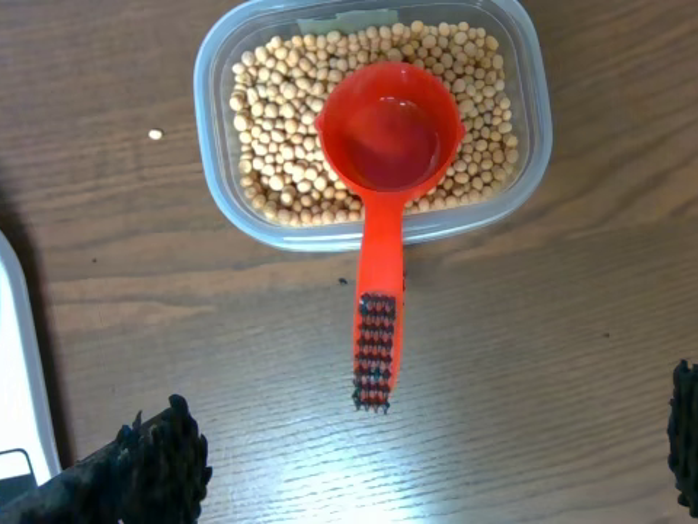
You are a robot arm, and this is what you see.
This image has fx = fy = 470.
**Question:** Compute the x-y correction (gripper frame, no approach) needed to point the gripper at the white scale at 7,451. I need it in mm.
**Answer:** Left 226 millimeters; down 132 millimeters

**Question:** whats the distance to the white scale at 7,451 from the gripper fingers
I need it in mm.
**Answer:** About 286 millimeters

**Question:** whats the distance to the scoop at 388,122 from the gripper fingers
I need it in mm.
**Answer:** About 165 millimeters

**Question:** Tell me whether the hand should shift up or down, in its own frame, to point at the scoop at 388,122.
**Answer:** Up

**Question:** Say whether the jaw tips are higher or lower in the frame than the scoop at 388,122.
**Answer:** Lower

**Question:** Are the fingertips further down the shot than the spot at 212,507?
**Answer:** No

